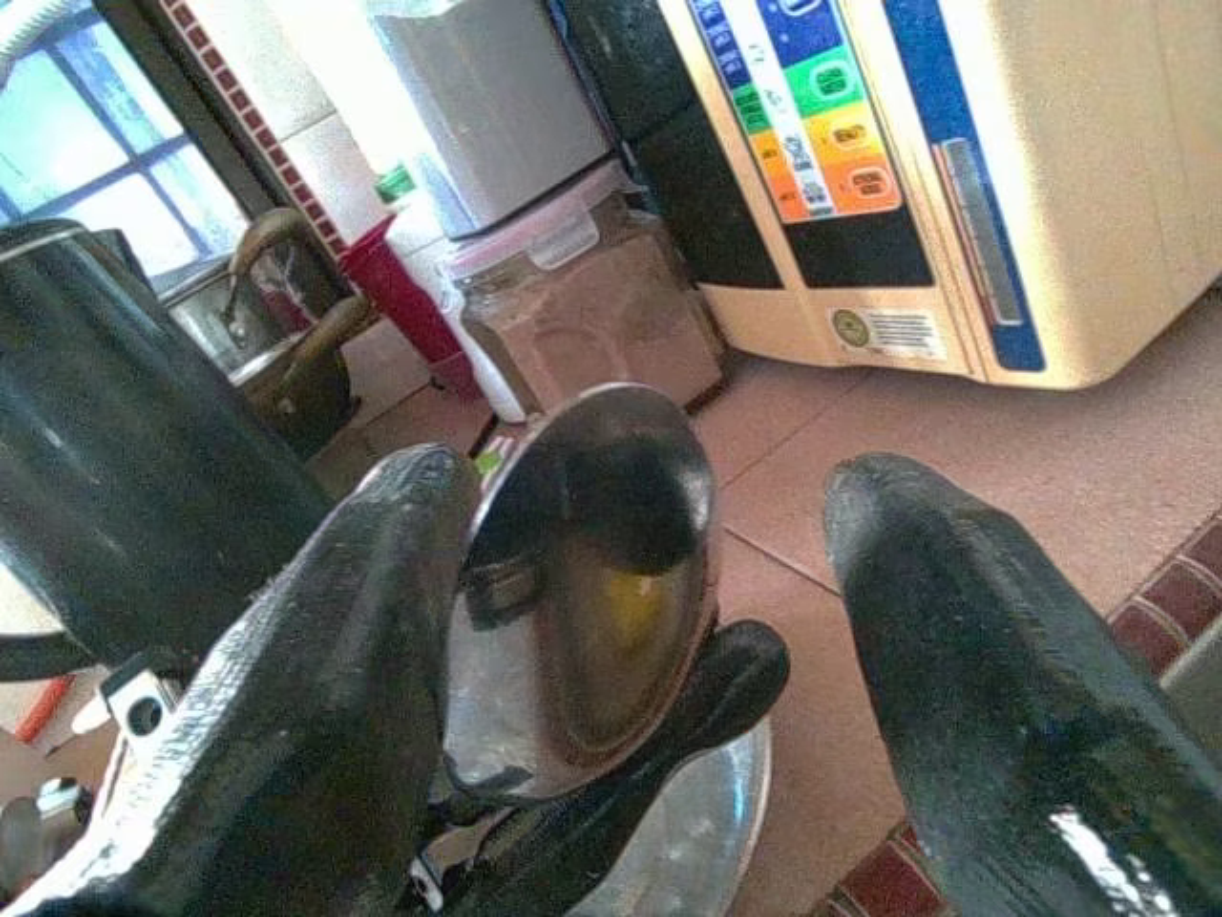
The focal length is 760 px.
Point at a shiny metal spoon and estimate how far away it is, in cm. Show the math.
Pixel: (583, 583)
Endpoints: (550, 796), (628, 385)
Size in the image = √((628 − 550)² + (796 − 385)²) = 418 px
True size ≈ 6.7 cm
Distance from the camera = focal length × true size / size in the image = 760 × 6.7 / 418 = 12.2 cm
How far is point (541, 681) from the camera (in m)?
0.12
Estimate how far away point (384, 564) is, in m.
0.07
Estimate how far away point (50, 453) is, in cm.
37.8
